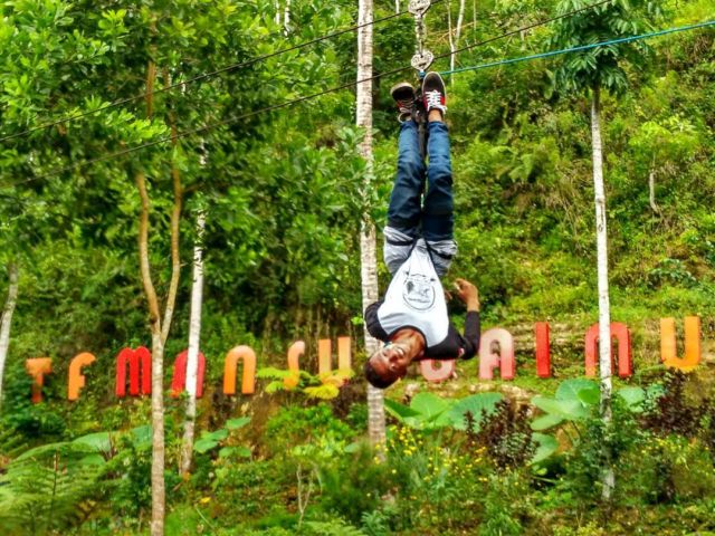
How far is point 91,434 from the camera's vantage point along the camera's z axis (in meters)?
14.4

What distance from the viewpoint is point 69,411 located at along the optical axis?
16.7 metres

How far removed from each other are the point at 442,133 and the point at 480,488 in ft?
18.4

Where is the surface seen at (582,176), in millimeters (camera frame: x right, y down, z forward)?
(4194, -1696, 16641)

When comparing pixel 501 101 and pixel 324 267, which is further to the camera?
pixel 501 101

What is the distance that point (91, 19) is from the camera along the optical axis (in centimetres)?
885

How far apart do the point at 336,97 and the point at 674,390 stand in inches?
231

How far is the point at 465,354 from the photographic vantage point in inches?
221

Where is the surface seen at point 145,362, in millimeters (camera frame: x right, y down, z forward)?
(-3793, 1691, 16000)

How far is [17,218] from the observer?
28.5 feet

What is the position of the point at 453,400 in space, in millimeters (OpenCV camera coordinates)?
(1359, 1884, 12711)

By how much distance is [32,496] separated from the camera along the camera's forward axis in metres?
8.23

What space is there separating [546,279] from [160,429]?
8298mm

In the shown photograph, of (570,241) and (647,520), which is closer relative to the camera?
(647,520)

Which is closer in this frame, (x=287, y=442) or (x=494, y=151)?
(x=287, y=442)

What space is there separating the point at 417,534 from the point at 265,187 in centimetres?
406

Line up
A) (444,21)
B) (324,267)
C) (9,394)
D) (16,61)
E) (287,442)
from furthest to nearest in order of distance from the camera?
(444,21)
(9,394)
(287,442)
(324,267)
(16,61)

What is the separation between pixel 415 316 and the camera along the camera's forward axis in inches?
212

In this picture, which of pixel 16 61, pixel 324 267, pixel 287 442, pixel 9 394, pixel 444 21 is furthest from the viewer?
pixel 444 21

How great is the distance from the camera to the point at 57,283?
18.5 meters

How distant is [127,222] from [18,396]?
849cm

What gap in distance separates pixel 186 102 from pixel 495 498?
543 cm

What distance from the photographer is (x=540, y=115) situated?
17.9m
